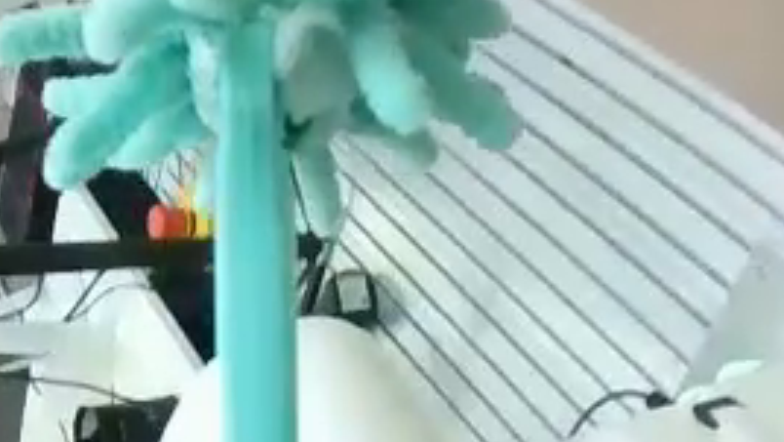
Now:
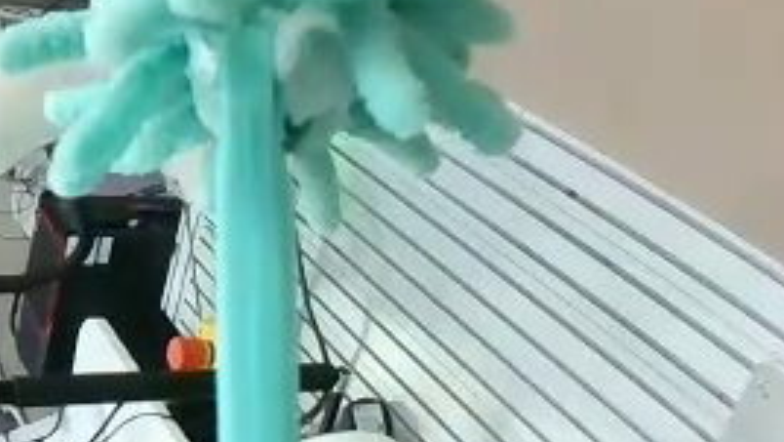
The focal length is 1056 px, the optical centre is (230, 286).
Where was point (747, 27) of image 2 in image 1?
out of view
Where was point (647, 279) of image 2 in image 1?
[642, 154]
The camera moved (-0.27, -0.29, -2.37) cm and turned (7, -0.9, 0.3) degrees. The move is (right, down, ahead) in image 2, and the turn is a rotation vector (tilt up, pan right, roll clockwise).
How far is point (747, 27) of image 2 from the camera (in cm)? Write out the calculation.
Same point in image 1: out of view, so can't triangulate
Depth by eye: about 47.2 cm
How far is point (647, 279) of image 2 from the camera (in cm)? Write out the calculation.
Same point in image 1: (642, 154)
Lens distortion: too large to triangulate
Depth by eye: about 70.4 cm
